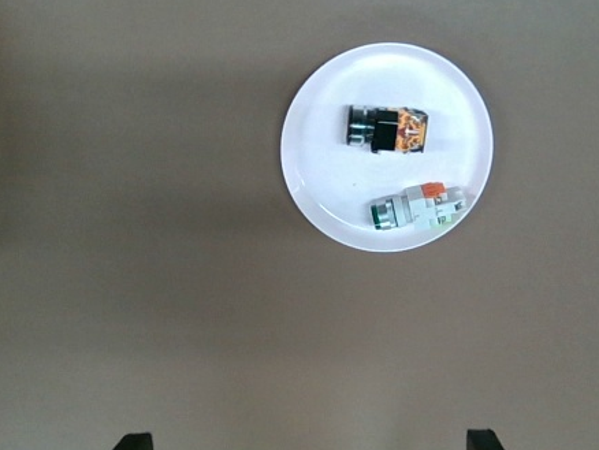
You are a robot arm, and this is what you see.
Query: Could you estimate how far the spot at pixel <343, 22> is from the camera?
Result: 0.446 m
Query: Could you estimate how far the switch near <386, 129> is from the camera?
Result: 0.441 m
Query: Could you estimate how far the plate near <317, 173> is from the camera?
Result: 0.487 m
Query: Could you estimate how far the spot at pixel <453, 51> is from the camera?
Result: 0.443 m
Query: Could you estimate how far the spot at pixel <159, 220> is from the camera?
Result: 0.527 m
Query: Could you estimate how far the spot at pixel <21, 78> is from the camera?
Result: 0.493 m
